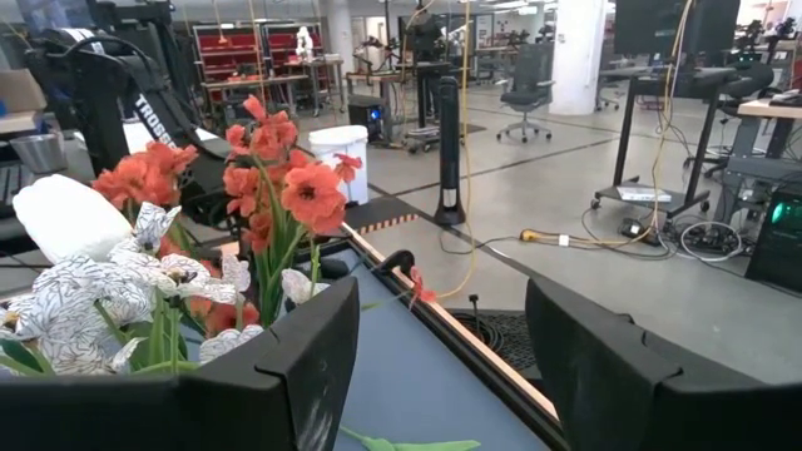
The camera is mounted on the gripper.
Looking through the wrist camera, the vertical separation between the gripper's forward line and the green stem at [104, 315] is 0.8 inches down.
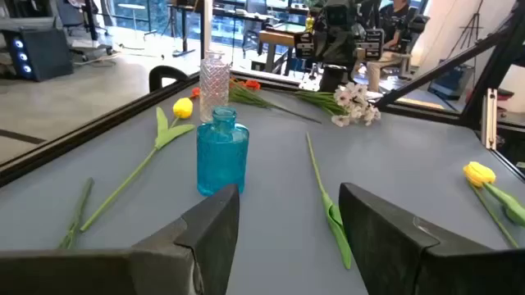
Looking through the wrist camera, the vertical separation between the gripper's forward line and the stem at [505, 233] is 6.5 inches down.
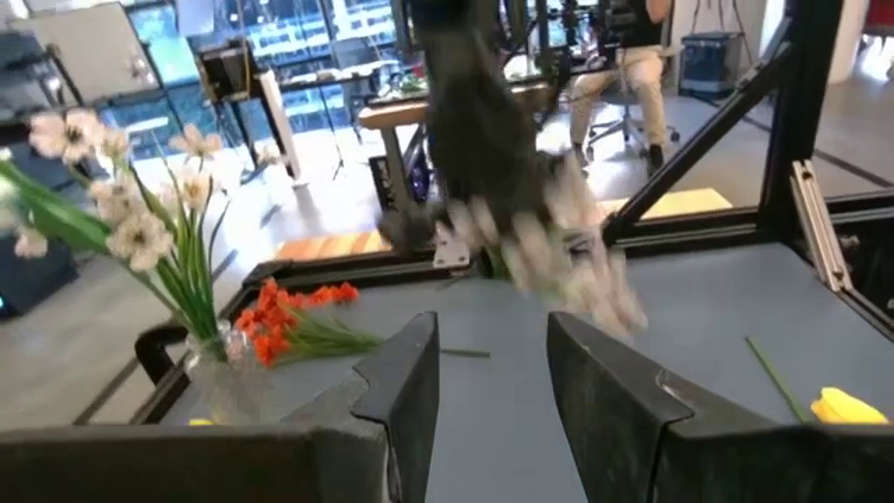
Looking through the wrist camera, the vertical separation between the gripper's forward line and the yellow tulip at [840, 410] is 6.5 inches down.
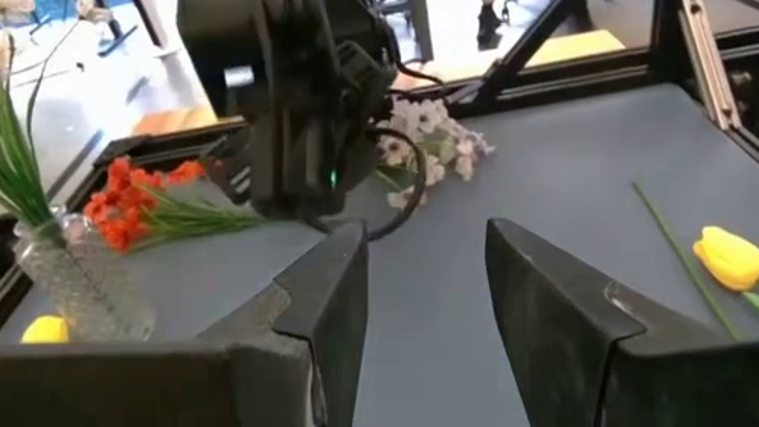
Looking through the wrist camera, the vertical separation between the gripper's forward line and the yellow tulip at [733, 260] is 5.1 inches down.
